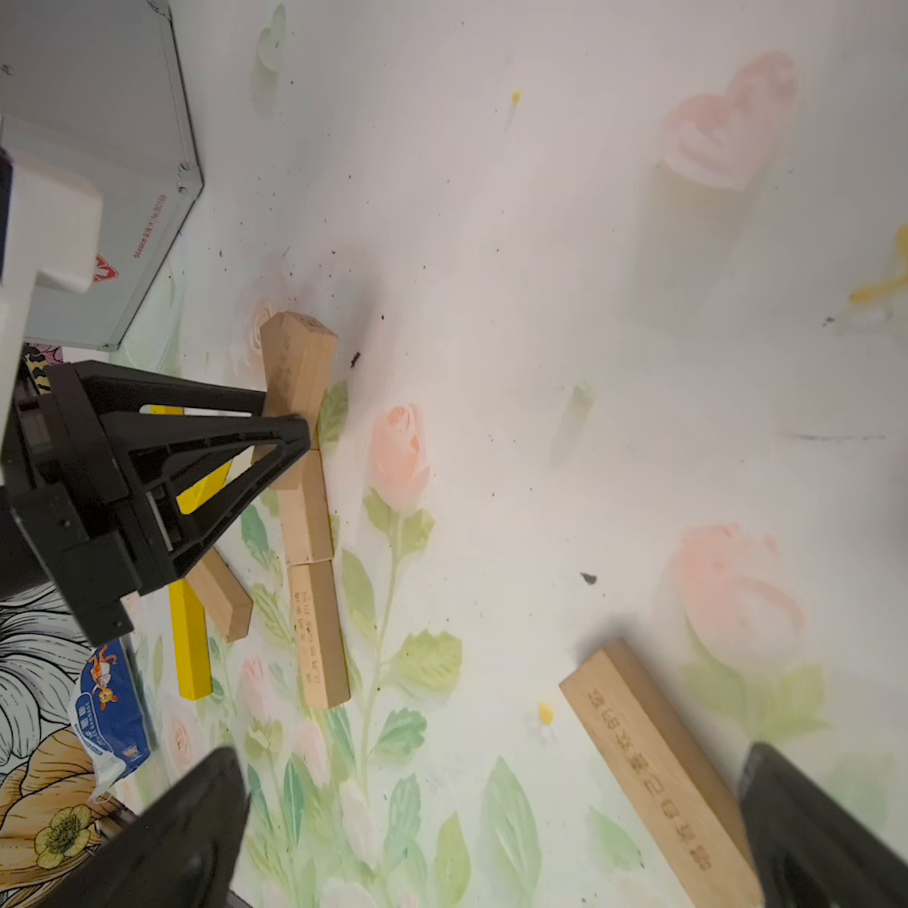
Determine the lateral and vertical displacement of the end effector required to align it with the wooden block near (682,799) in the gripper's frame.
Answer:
58 millimeters to the right, then 64 millimeters down.
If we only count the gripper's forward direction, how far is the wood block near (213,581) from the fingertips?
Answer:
234 millimeters.
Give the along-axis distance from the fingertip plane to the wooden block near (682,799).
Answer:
36 millimeters.
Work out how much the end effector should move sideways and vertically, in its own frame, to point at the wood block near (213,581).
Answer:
203 millimeters to the left, then 142 millimeters down.
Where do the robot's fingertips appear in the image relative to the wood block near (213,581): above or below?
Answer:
Below.
